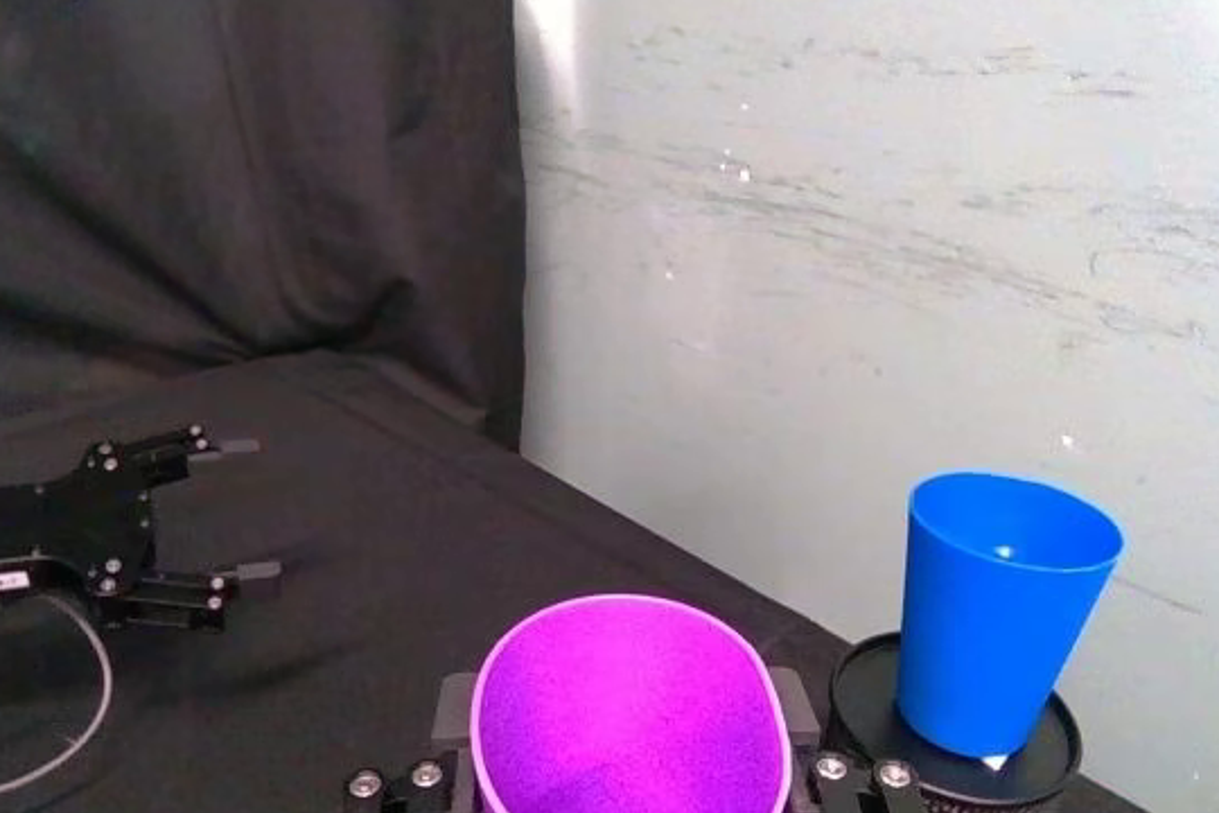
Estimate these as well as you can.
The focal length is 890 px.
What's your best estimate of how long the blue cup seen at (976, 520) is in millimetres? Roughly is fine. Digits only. 96
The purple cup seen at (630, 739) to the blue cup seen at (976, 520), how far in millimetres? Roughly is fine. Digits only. 202
